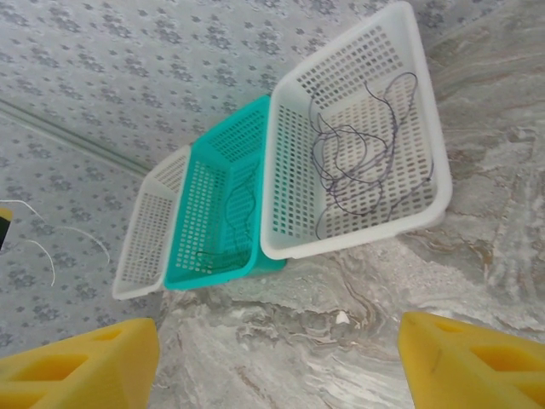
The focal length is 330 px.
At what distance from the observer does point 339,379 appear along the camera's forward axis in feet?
1.428

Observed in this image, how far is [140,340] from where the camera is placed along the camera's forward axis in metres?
0.085

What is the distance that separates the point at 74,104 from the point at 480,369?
87.6 cm

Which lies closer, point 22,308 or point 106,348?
point 106,348

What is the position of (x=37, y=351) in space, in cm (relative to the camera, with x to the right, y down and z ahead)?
(-5.2, 3.2, 7.2)

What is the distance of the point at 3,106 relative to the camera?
2.393ft

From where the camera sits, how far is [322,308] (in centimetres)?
49.4

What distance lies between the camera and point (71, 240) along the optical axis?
2.545 ft

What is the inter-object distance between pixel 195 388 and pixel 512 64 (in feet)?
2.379

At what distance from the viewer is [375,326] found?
0.428 m

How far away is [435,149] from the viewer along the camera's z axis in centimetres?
34.3

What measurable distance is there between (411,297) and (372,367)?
10.0 cm

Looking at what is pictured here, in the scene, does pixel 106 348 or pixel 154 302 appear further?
pixel 154 302

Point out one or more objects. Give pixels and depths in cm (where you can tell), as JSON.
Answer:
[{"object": "white basket", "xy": [294, 179], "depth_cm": 55.6}, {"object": "bare table", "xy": [477, 273], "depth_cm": 37.0}, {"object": "green basket", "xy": [200, 230], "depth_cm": 71.4}, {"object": "dark wires", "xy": [358, 162]}]

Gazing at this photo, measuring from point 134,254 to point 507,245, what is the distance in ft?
2.611

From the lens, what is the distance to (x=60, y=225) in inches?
30.19

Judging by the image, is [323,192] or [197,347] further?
[197,347]

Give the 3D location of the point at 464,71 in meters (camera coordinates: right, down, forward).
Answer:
(0.274, -0.192, 0.473)
